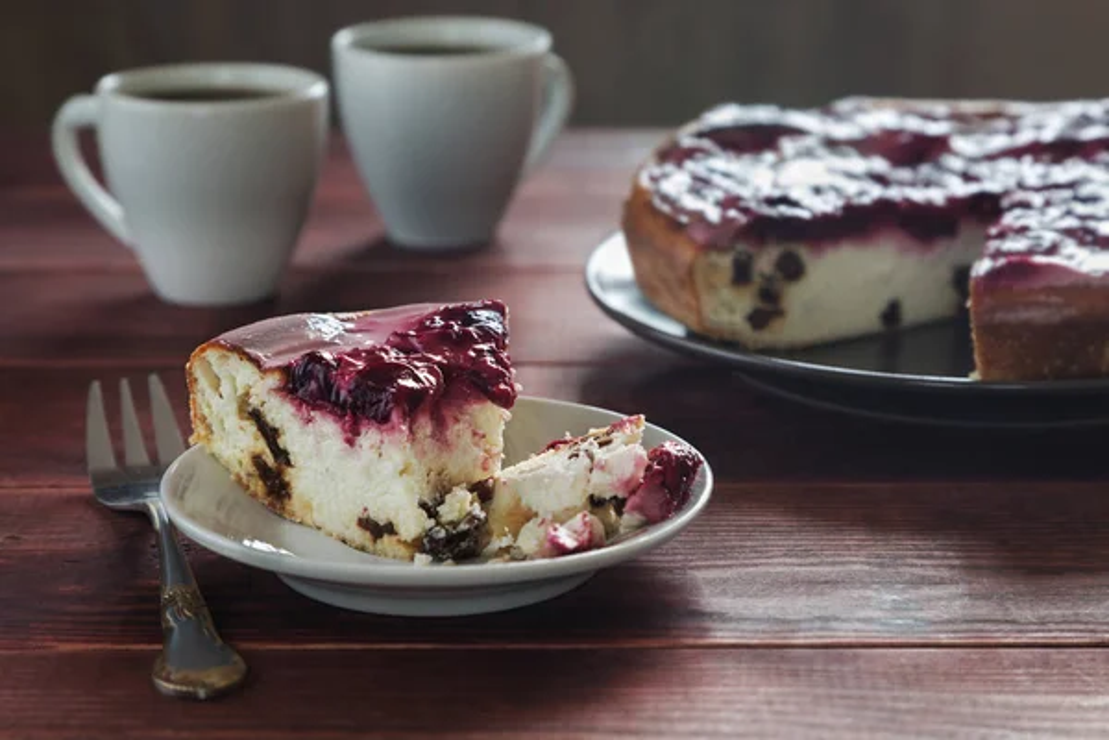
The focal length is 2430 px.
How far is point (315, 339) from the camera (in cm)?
67.1
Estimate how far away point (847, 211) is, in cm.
88.5
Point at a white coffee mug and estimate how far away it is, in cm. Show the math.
Pixel: (202, 171)
Edges: (54, 126), (309, 204)
Span in the image = √((309 - 54)² + (204 - 126)²) = 267 px
Physical span ≈ 10.2 cm
Distance from the camera = focal length · physical span / span in the image = 2430 · 10.2 / 267 = 92.8 cm
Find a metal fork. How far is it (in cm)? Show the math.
Pixel: (178, 585)
Edges: (97, 382), (207, 696)
Span in the image = √((207 - 97)² + (696 - 382)²) = 333 px
Physical span ≈ 8.6 cm
Distance from the camera = focal length · physical span / span in the image = 2430 · 8.6 / 333 = 62.8 cm
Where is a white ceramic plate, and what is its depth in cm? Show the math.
Pixel: (405, 581)
Edges: (180, 530), (705, 504)
Span in the image = √((705 - 180)² + (530 - 504)²) = 526 px
Physical span ≈ 13.7 cm
Distance from the camera = focal length · physical span / span in the image = 2430 · 13.7 / 526 = 63.3 cm
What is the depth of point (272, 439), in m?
0.67
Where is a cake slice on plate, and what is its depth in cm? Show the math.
Pixel: (416, 437)
Edges: (187, 374), (679, 507)
Span in the image = √((679 - 187)² + (507 - 374)²) = 510 px
Physical span ≈ 13.6 cm
Distance from the camera = focal length · physical span / span in the image = 2430 · 13.6 / 510 = 64.8 cm
